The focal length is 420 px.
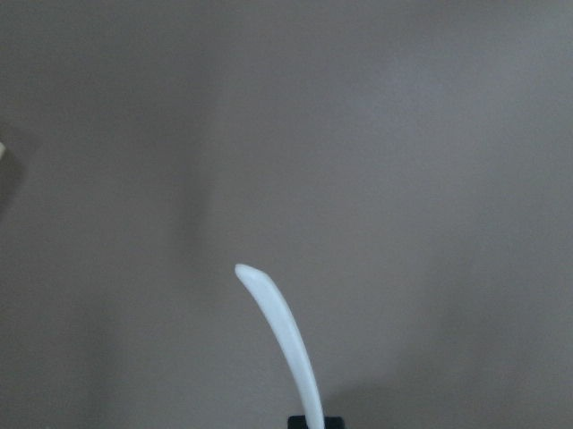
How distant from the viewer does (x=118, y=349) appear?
24.3cm

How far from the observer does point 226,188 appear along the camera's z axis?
254mm

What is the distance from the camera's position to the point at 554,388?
336 mm

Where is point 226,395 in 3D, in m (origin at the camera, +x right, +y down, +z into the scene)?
(-0.038, 0.112, 0.262)

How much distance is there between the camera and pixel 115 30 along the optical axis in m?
0.232

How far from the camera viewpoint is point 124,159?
238 millimetres

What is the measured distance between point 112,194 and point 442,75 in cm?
23.1

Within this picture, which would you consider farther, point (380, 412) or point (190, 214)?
point (380, 412)

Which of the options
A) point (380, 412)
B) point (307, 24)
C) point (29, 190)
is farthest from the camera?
point (380, 412)

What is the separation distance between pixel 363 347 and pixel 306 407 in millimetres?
55

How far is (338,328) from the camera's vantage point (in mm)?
279

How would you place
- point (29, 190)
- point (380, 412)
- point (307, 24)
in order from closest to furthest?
point (29, 190) → point (307, 24) → point (380, 412)

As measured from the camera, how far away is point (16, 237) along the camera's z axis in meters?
0.225

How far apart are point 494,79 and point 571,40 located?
8.1 cm

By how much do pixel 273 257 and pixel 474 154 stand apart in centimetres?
16.5

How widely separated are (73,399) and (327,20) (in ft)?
0.901

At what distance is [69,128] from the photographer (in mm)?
229

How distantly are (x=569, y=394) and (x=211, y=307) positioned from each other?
1.006 ft

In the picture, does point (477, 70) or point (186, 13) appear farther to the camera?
point (477, 70)

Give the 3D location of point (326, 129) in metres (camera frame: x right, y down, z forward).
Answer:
(0.025, -0.057, 0.269)

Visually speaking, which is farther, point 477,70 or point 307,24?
point 477,70

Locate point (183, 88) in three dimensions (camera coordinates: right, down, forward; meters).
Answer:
(-0.061, -0.075, 0.243)

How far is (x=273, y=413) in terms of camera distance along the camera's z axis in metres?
0.270
